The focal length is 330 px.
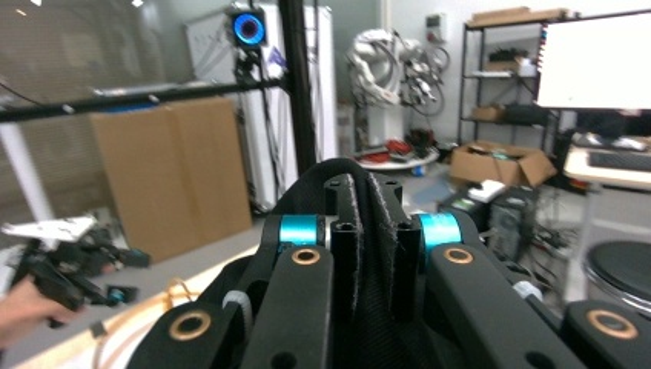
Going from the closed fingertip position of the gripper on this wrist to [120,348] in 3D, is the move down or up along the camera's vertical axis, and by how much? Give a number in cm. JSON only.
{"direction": "down", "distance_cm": 28.1}

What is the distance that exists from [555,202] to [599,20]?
5.070ft

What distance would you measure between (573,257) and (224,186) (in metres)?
1.949

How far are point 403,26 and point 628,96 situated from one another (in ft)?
8.498

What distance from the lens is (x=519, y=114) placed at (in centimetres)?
279.0

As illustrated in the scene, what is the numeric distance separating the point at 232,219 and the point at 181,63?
4.153 ft

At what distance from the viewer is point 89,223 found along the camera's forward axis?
0.458 meters

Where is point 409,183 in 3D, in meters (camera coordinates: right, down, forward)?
(0.741, -0.002, 2.958)

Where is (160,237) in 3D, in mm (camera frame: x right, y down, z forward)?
(-964, 313, 1944)

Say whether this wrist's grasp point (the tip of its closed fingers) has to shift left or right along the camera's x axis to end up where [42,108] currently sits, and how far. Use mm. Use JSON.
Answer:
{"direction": "left", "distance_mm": 861}

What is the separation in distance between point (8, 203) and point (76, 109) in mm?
1570

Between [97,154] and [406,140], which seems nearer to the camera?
[97,154]

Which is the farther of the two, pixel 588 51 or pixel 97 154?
pixel 97 154

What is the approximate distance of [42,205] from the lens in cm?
213.7

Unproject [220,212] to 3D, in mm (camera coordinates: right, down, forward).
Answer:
(-673, 185, 2139)

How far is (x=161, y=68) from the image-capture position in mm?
2426

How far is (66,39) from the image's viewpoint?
80.62 inches

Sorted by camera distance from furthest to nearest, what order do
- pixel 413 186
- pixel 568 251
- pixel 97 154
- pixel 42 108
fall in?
pixel 413 186
pixel 97 154
pixel 568 251
pixel 42 108

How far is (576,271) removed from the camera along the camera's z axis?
153.7 centimetres

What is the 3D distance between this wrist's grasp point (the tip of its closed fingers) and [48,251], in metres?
0.490

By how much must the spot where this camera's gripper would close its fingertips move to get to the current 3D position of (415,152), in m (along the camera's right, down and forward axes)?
(0.852, -0.303, 3.085)

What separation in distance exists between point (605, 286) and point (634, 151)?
30.09 inches

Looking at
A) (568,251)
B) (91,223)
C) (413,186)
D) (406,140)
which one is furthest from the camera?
(406,140)

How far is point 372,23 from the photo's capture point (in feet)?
10.790

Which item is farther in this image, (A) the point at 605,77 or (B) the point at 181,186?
(B) the point at 181,186

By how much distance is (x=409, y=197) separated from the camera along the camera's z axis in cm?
268.3

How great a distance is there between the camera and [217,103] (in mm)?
1978
